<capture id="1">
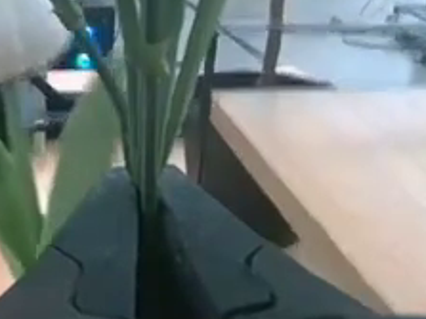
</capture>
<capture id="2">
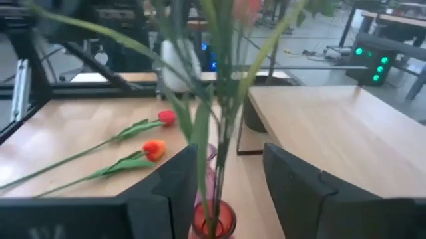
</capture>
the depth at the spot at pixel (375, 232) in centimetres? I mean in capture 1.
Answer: 21.6 cm
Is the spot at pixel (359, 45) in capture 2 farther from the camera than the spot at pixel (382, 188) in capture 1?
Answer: yes
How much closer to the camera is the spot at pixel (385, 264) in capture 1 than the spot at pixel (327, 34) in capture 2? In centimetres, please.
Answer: 351.3 cm
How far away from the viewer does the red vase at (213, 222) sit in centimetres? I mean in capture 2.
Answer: 19.7 cm
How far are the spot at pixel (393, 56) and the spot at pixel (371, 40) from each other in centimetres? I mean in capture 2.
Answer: 35.6 cm
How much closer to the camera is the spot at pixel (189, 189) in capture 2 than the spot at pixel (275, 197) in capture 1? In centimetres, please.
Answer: 16.2 cm
